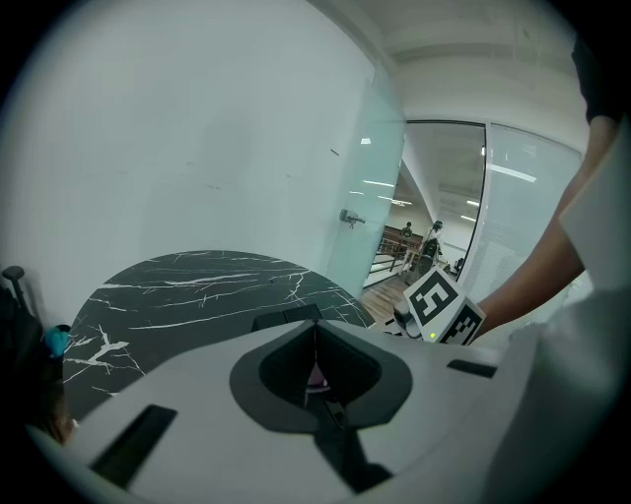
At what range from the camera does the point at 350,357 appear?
0.07 m

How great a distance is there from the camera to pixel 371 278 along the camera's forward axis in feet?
9.20

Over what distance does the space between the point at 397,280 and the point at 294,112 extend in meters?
3.70

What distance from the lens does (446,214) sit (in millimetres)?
3669

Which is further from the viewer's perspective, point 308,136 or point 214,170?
point 308,136

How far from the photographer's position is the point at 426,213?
11.564 ft

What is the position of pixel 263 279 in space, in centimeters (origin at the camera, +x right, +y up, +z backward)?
(-18.0, -10.4, -50.8)

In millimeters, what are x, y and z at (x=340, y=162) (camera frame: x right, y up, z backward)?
(181, 600, -927)

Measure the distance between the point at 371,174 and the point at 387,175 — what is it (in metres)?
0.32

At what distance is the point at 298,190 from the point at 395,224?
4190 mm

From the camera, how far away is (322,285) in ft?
1.88

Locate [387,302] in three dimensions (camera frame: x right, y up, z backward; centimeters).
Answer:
(115.7, -83.0, -212.2)

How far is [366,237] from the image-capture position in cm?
140.8

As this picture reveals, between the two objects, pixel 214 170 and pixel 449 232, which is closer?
pixel 214 170

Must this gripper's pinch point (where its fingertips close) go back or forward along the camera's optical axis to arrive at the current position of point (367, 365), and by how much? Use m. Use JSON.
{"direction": "back", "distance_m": 0.054}

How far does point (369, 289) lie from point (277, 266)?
2188mm

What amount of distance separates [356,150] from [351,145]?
61 mm

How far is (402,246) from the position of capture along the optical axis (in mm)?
3672

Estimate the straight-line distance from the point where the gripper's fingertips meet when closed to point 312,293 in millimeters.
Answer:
401

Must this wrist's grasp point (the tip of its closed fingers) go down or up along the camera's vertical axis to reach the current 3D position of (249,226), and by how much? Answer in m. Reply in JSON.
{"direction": "up", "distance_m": 0.170}

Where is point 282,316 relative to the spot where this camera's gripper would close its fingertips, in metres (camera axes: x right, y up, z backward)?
(-0.059, -0.054, -0.115)

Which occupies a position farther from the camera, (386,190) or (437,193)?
(437,193)

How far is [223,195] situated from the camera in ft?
1.90

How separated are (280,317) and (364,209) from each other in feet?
4.04

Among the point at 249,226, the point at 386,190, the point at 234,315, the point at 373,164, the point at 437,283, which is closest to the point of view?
the point at 437,283

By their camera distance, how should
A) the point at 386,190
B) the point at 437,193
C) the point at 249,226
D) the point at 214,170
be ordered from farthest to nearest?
the point at 437,193, the point at 386,190, the point at 249,226, the point at 214,170

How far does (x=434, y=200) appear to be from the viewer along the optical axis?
341.4 cm
